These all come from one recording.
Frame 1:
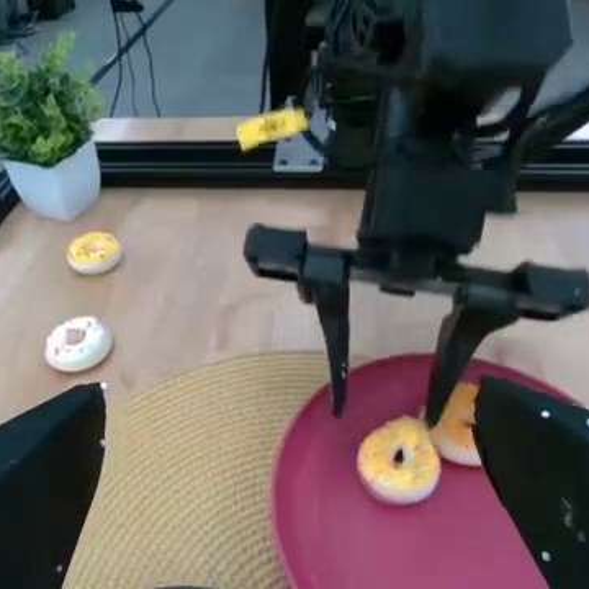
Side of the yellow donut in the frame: right.
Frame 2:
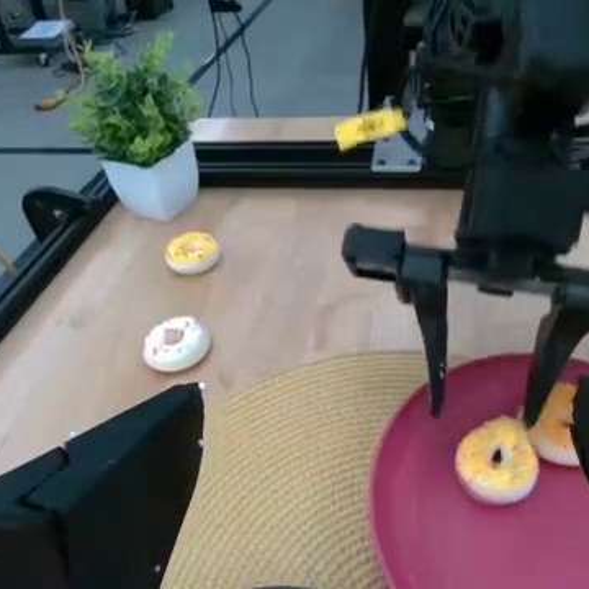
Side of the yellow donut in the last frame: right.
